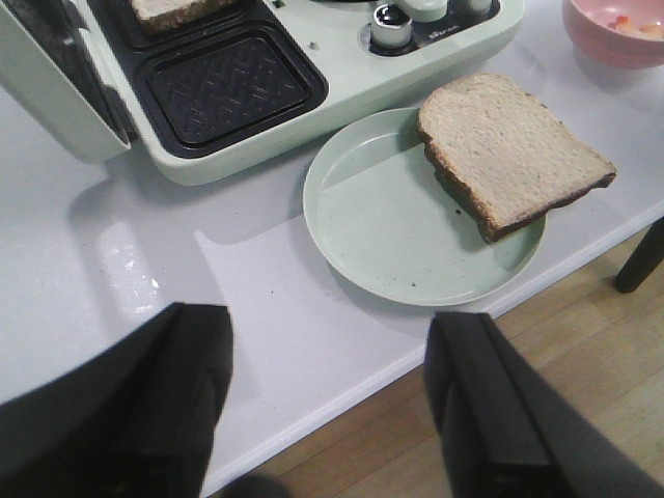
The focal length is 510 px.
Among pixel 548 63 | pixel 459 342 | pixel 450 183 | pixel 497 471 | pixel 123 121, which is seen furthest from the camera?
pixel 548 63

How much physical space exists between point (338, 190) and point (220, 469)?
0.22m

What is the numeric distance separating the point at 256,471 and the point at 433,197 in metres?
0.24

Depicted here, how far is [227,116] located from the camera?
396mm

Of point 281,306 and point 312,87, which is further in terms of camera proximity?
point 312,87

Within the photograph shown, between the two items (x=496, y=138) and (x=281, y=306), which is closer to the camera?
(x=281, y=306)

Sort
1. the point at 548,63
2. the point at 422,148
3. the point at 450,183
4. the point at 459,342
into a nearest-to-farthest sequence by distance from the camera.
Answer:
the point at 459,342
the point at 450,183
the point at 422,148
the point at 548,63

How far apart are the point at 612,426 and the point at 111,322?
1055mm

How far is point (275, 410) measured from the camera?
333mm

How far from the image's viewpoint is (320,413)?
33.2 cm

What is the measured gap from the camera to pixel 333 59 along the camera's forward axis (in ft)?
1.38

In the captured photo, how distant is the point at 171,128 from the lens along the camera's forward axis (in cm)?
38.8

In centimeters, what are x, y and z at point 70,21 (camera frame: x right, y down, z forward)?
(-20.1, -15.7, 39.3)

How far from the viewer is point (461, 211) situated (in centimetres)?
40.6

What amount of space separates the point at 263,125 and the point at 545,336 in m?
0.99

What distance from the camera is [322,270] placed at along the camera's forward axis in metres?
0.38

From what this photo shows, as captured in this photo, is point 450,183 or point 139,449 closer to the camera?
point 139,449

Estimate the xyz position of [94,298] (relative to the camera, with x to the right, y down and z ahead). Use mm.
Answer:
(-175, 53, 377)

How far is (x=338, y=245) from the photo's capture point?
0.39 m

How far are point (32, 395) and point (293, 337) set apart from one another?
28.8 centimetres

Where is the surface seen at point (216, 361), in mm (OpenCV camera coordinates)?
(-23, 26, 99)

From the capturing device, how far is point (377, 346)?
353 mm

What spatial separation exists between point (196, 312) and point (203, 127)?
0.999ft
